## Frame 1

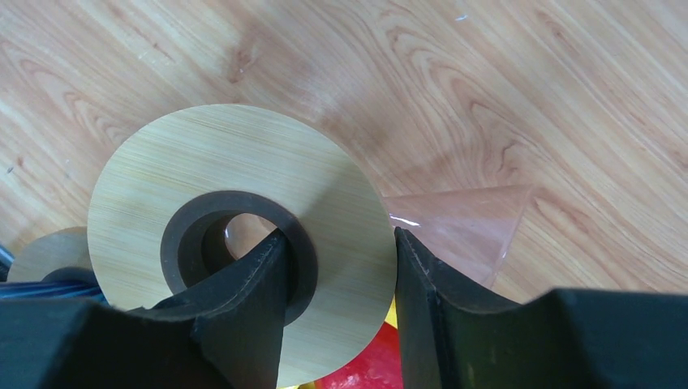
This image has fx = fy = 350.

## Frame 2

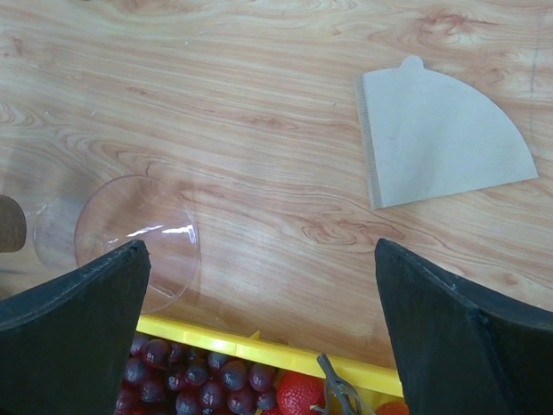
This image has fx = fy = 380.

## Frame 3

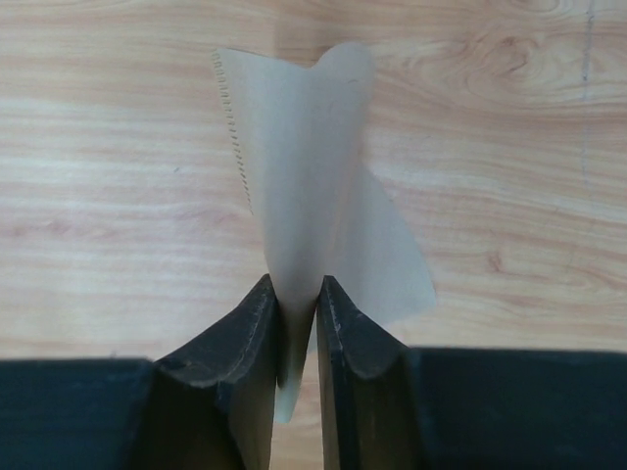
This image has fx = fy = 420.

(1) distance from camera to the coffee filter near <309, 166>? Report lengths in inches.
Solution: Roughly 5.9 inches from the viewpoint.
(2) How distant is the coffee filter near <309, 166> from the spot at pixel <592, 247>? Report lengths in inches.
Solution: 4.5 inches
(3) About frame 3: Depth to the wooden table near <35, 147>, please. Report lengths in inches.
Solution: Depth: 6.1 inches.
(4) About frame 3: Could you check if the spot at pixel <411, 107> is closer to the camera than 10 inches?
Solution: Yep.
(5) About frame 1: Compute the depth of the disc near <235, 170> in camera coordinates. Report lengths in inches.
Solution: That's 4.8 inches.
